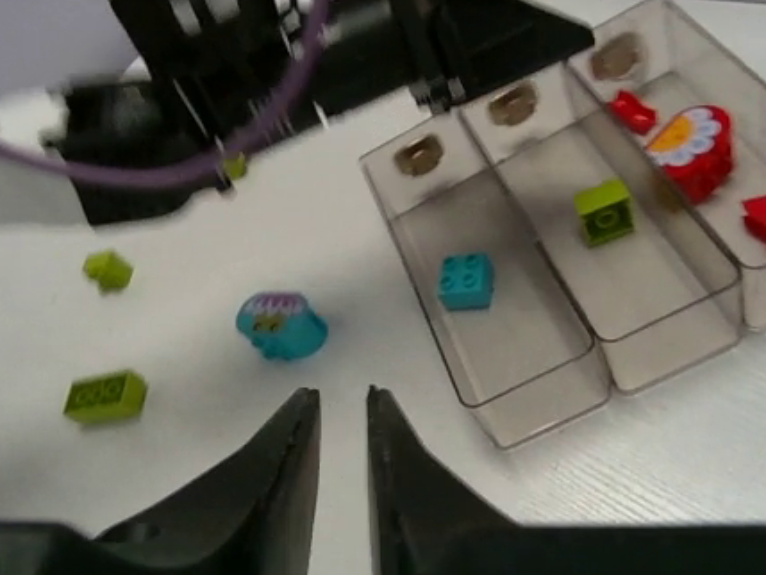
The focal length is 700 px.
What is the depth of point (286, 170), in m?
0.653
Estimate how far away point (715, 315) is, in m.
0.360
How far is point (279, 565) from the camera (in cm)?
8.7
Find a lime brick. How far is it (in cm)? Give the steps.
Location: (604, 211)
Edge pixels: (579, 221), (630, 204)
Span in the image = sqrt((630 - 579)^2 + (221 - 204)^2) = 54 px
Real span ≈ 3.3 cm
Distance = focal length * real span / span in the image = 700 * 3.3 / 54 = 42.8 cm
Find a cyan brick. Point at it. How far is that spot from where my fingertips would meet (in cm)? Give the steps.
Where the fingertips would meet: pixel (344, 404), depth ≈ 14.9 cm
Cyan brick: pixel (466, 283), depth ≈ 46.1 cm
Ahead = object depth - fingertip depth = 46.1 - 14.9 = 31.2 cm
Right of the fingertips ≈ 6.7 cm
Down from the fingertips ≈ -4.5 cm
Distance = sqrt(ahead^2 + right^2 + down^2) = sqrt(31.2^2 + 6.7^2 + (-4.5)^2) = 32.2 cm
